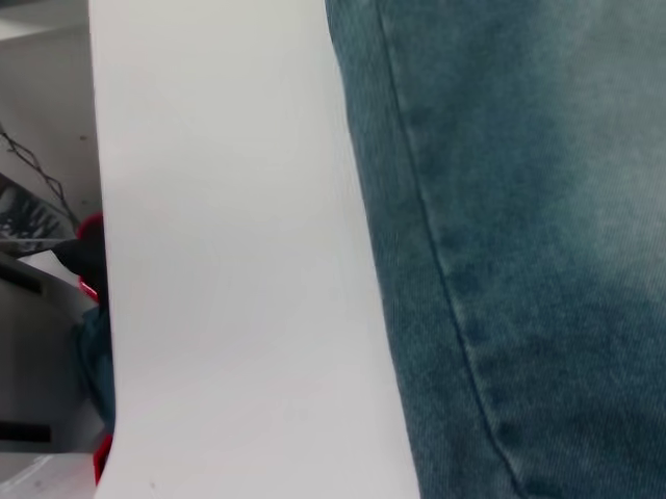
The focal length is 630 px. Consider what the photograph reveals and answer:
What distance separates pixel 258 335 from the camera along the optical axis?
0.766 ft

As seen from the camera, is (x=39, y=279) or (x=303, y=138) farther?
(x=39, y=279)

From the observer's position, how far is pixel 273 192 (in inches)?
9.85

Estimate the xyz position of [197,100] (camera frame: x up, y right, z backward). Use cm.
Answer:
(6.4, -6.1, -27.1)

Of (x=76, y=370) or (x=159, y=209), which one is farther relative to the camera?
(x=76, y=370)

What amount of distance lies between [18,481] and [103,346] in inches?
7.93

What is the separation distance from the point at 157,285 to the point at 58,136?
53.5 centimetres

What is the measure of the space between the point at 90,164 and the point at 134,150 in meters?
0.535

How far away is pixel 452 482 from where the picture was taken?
7.96 inches

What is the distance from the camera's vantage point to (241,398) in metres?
0.227

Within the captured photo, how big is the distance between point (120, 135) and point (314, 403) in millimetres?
144

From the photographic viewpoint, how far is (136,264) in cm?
25.3

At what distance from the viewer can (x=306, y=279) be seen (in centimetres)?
23.6

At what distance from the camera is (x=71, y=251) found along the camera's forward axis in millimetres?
665

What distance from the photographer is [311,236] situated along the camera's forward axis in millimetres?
241

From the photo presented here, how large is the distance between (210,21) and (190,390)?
16.1 centimetres

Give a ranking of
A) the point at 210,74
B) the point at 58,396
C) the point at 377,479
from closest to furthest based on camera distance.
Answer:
1. the point at 377,479
2. the point at 210,74
3. the point at 58,396

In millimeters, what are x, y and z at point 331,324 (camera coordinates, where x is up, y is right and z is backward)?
(-27, -3, -229)

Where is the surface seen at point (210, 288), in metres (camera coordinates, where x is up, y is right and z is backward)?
(-0.015, -0.050, -0.243)

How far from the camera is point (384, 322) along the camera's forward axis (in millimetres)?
225

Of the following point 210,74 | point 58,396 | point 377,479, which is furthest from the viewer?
point 58,396

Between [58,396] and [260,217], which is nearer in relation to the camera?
[260,217]

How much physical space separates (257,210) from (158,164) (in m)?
0.050
